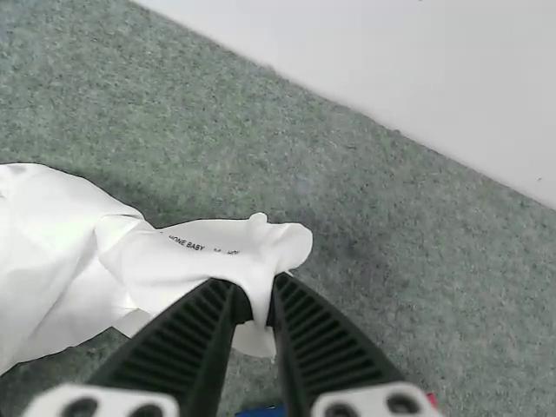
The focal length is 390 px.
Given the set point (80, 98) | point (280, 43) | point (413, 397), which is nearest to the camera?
point (413, 397)

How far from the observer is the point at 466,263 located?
0.383m

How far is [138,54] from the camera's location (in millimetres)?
337

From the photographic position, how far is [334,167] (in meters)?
0.366

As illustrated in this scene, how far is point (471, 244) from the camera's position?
392mm

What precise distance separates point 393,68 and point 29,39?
0.981 ft

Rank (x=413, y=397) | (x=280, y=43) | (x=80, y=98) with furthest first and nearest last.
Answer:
(x=280, y=43), (x=80, y=98), (x=413, y=397)

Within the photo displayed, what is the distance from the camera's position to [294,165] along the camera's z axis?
354mm

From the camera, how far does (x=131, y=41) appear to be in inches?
13.30

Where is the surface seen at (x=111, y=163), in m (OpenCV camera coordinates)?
(-0.136, -0.035, 0.305)

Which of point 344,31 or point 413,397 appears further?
point 344,31

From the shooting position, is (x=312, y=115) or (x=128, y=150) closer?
(x=128, y=150)

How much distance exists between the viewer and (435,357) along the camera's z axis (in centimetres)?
34.6

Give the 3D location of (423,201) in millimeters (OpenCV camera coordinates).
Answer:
(135, -7, 387)

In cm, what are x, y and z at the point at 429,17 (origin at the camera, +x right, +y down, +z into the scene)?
(10.4, -14.0, 28.7)

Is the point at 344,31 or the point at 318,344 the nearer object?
the point at 318,344

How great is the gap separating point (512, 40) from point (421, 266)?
198 millimetres

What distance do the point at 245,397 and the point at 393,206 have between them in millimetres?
212

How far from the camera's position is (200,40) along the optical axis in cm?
35.9

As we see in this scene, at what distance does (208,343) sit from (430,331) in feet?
1.001

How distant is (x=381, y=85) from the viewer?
1.177 ft

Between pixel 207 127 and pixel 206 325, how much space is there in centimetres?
26.2

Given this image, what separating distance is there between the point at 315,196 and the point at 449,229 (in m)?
0.143
